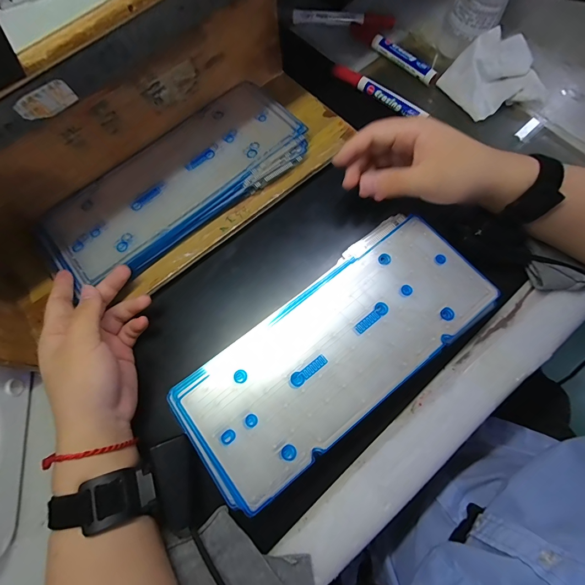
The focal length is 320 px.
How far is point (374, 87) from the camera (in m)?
0.40
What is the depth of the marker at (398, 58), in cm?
42.4
